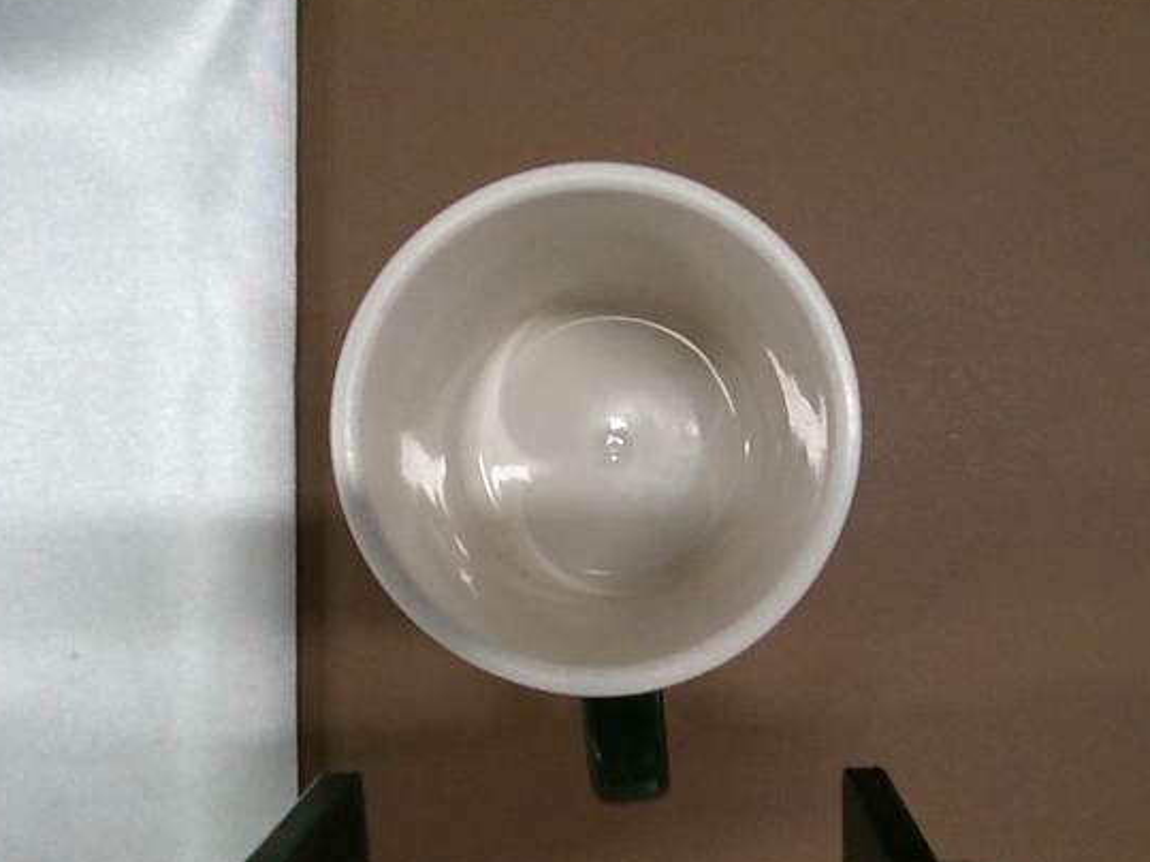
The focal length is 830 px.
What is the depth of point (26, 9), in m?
0.228
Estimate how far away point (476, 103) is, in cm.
23.3
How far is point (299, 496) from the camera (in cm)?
23.3
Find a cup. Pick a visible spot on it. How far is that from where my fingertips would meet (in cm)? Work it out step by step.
Where the fingertips would meet: at (605, 783), depth ≈ 16.4 cm
Cup: at (596, 389), depth ≈ 22.8 cm
Forward = object depth - fingertip depth = 22.8 - 16.4 = 6.4 cm
Right of the fingertips ≈ -0.7 cm
Down from the fingertips ≈ -8.6 cm
Total distance = √(forward² + right² + down²) = √(6.4² + (-0.7)² + (-8.6)²) = 10.7 cm
